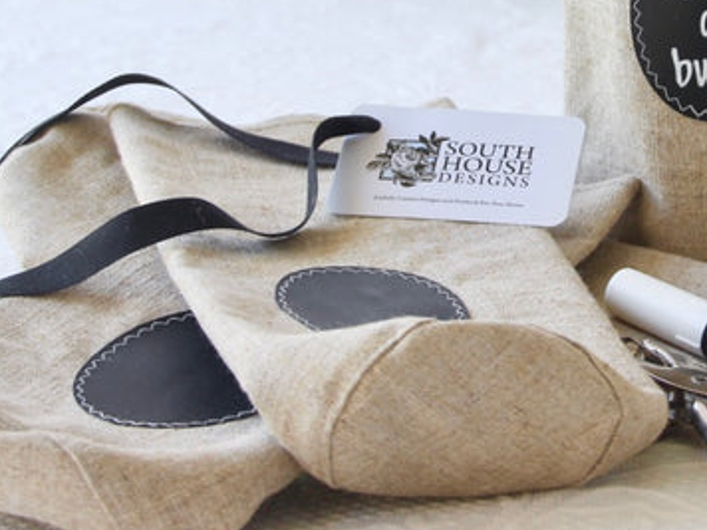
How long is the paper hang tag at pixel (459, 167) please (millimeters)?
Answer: 90 mm.
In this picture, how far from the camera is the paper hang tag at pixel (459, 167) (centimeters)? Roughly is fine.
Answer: 98 cm.
